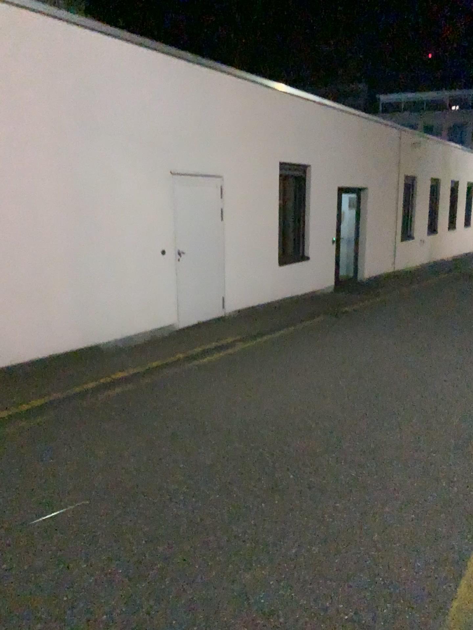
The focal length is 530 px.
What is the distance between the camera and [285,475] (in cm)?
317

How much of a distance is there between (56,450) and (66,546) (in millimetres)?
1143

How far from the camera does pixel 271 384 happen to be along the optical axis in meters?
4.88

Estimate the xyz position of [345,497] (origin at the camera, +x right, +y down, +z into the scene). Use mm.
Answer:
(606, 1047, 2914)

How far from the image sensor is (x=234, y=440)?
3674 mm

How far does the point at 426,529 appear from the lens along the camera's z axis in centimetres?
261

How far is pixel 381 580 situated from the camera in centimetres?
224

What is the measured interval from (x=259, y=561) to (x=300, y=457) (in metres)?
1.09

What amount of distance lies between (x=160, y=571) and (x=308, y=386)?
8.91 ft

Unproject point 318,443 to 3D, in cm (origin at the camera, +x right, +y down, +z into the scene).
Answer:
(57, 93, 363)

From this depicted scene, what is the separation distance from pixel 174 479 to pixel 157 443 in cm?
56

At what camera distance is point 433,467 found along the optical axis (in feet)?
10.7

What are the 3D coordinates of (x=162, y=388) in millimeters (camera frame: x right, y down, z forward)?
(-663, 735, 4789)

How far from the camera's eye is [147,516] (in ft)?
9.00

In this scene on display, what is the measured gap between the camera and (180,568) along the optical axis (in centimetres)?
233

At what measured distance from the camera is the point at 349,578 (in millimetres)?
2258
